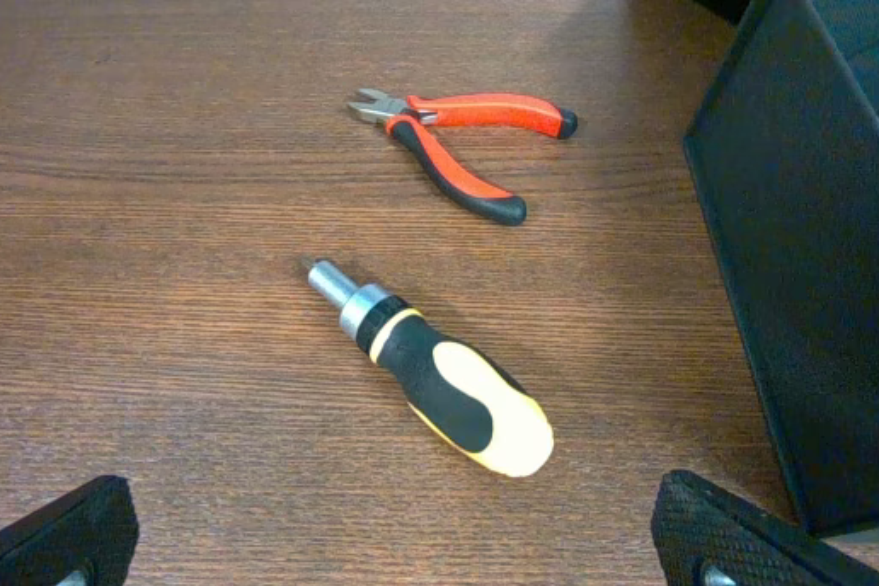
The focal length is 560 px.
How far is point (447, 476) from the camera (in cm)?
19.1
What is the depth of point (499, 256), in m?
0.24
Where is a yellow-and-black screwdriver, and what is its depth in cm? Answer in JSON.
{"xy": [471, 401], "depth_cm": 17.3}
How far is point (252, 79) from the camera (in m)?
0.30
